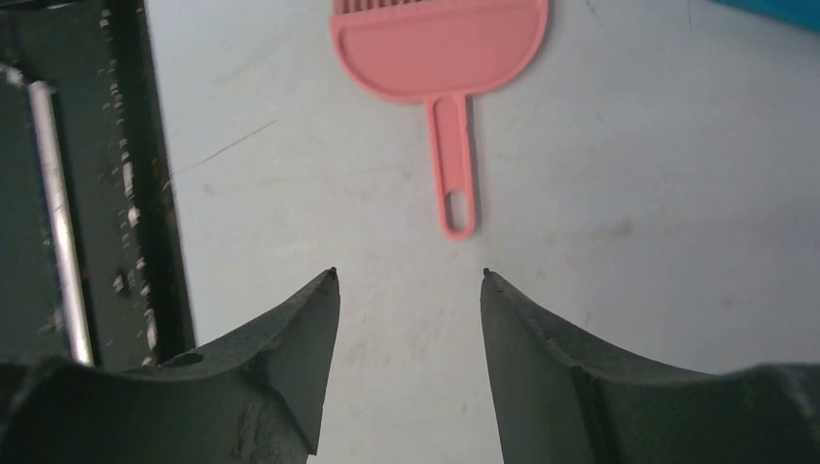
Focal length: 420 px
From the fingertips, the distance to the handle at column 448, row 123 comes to 12 cm.
